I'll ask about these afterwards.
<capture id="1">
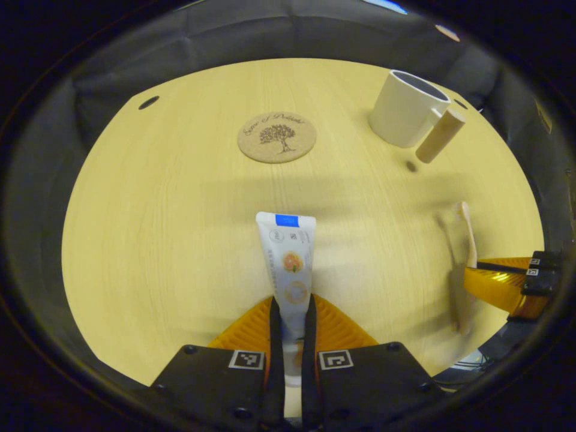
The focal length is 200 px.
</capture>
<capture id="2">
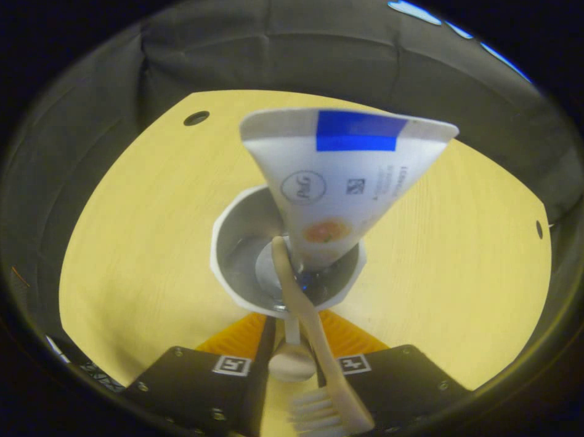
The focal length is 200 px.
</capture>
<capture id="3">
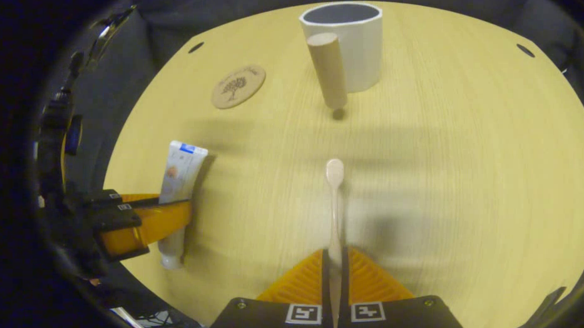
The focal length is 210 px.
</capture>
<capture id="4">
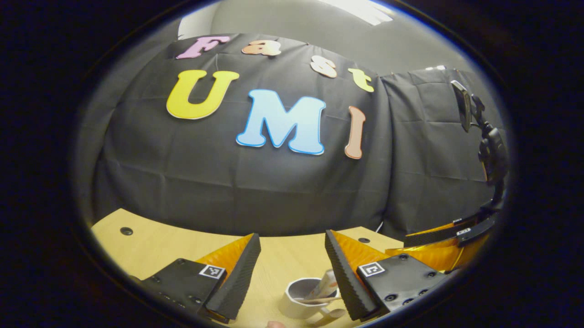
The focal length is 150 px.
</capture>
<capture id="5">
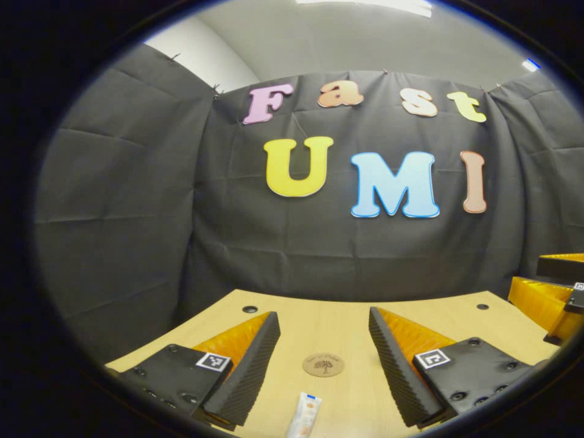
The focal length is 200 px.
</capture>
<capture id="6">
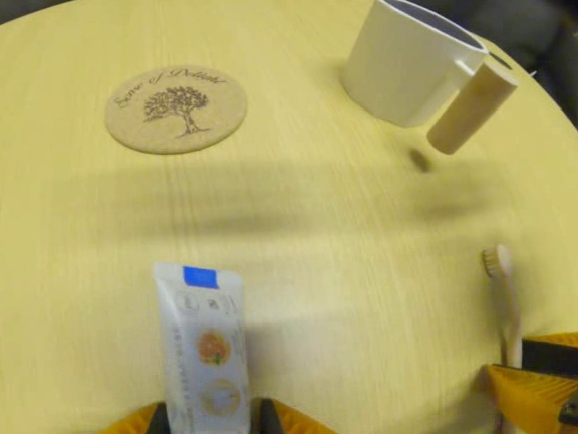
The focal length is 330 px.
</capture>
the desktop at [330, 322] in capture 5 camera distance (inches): 22.6
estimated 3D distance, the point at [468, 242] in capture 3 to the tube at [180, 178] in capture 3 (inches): 11.4
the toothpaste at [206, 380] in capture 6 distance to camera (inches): 4.2
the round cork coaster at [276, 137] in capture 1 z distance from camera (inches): 8.4
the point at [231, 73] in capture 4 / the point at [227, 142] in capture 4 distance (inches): 18.3
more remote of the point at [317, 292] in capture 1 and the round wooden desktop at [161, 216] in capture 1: round wooden desktop at [161, 216] in capture 1
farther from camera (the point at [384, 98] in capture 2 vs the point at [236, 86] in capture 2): point at [236, 86] in capture 2
